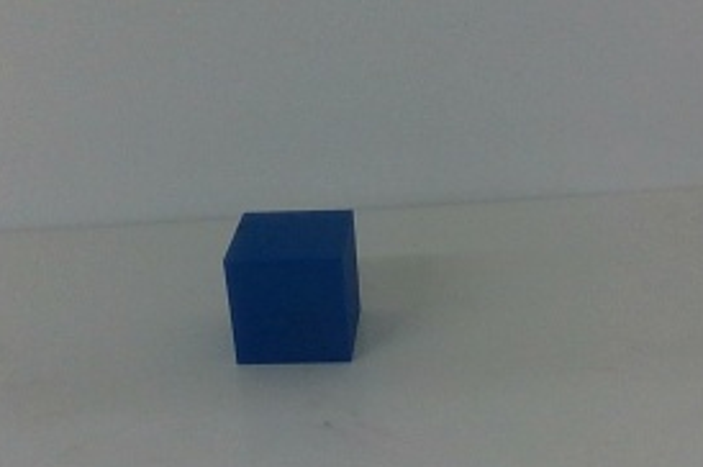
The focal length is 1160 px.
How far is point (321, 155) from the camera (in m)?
0.648
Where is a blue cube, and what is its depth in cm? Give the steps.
Location: (293, 283)
Opposite edges: (291, 211), (291, 363)
Size in the image = 363 − 211 = 152 px
Actual size ≈ 6.8 cm
Depth = focal length × actual size / size in the image = 1160 × 6.8 / 152 = 51.9 cm
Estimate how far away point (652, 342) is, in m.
0.493
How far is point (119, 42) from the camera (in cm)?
61.9
